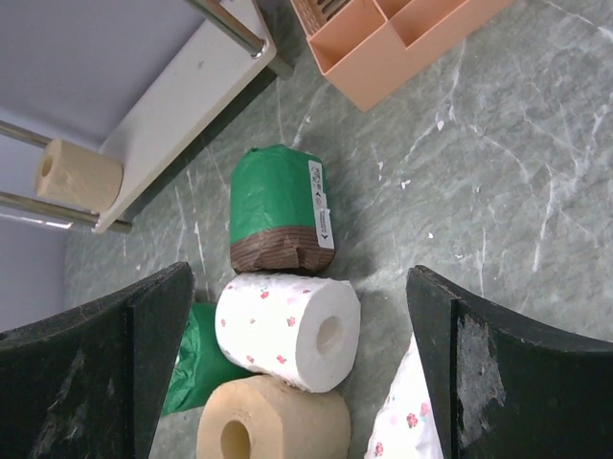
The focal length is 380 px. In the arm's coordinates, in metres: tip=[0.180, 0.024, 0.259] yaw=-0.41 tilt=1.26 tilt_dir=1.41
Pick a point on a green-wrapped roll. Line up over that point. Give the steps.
Green-wrapped roll: pixel (280, 212)
Spot straight below the gripper: (481, 309)
Offset right in the picture ≈ -0.160 m
Offset up in the picture ≈ 0.099 m
Picture right, in the arm's axes = (cos(yaw), sin(yaw)) = (cos(-0.41), sin(-0.41)) = (0.917, -0.399)
Picture up, in the arm's axes = (-sin(yaw), cos(yaw)) = (0.399, 0.917)
Move = offset right * picture right + offset up * picture up = -0.160 * (0.917, -0.399) + 0.099 * (0.399, 0.917) = (-0.107, 0.155) m
Goal = tip + move = (0.180, 0.024) + (-0.107, 0.155) = (0.073, 0.179) m
Distance to move = sqrt((-0.107)^2 + 0.155^2) = 0.188 m
Lined up before moving (within 0.02 m)? 0.188 >= 0.02, so no
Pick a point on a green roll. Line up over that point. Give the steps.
Green roll: pixel (203, 368)
Spot straight below the gripper: (481, 309)
Offset right in the picture ≈ -0.250 m
Offset up in the picture ≈ -0.055 m
Picture right, in the arm's axes = (cos(yaw), sin(yaw)) = (cos(-0.41), sin(-0.41)) = (0.917, -0.399)
Picture up, in the arm's axes = (-sin(yaw), cos(yaw)) = (0.399, 0.917)
Move = offset right * picture right + offset up * picture up = -0.250 * (0.917, -0.399) + (-0.055) * (0.399, 0.917) = (-0.251, 0.049) m
Goal = tip + move = (0.180, 0.024) + (-0.251, 0.049) = (-0.071, 0.073) m
Distance to move = sqrt((-0.251)^2 + 0.049^2) = 0.256 m
Lined up before moving (within 0.02 m)? 0.256 >= 0.02, so no
